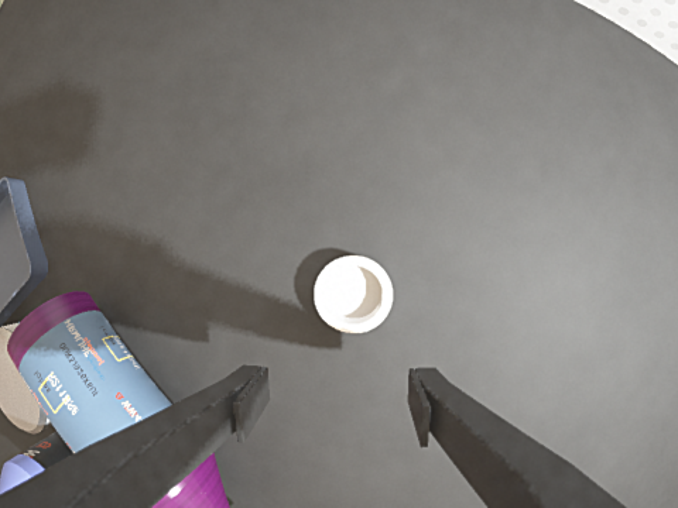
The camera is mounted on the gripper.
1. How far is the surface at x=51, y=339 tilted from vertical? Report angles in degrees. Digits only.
47
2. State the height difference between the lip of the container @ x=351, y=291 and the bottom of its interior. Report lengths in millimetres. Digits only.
13
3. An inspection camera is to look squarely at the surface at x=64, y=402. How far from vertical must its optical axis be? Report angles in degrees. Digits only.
17
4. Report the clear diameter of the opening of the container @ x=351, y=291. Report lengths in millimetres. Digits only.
30
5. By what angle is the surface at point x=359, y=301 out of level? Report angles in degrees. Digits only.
0
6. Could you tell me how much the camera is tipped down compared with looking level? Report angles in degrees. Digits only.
85
